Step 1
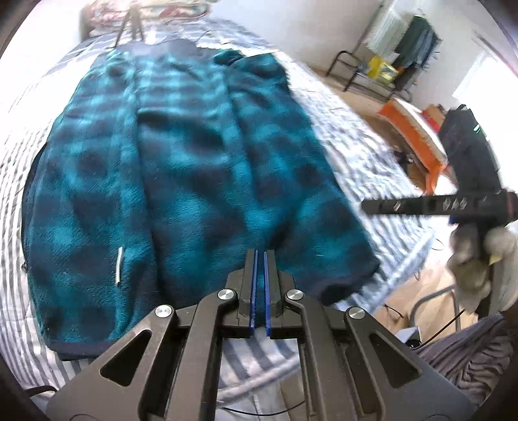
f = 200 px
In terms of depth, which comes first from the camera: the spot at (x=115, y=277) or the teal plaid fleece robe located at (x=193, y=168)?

the spot at (x=115, y=277)

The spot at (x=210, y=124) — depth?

24.0 cm

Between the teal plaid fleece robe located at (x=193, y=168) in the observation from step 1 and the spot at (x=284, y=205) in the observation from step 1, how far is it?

10.2 cm

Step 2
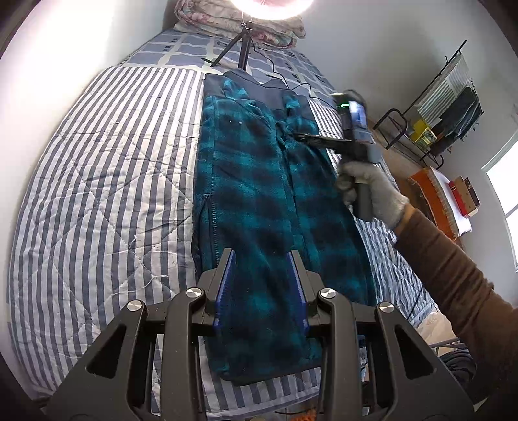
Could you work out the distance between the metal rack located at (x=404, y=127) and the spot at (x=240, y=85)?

210.5 cm

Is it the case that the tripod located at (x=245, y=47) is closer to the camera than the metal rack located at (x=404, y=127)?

yep

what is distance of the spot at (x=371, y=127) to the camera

191.5 cm

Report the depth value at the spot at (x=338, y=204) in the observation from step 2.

34.5 cm

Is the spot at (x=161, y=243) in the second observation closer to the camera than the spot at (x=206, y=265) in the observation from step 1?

nope

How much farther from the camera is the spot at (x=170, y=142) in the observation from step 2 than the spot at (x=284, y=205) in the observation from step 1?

11.7 cm

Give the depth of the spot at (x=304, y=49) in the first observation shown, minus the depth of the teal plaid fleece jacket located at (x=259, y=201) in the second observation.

133.1 cm

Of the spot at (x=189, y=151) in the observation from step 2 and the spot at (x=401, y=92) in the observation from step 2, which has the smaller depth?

the spot at (x=189, y=151) in the observation from step 2

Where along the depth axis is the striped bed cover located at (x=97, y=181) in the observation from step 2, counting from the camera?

22.5 cm

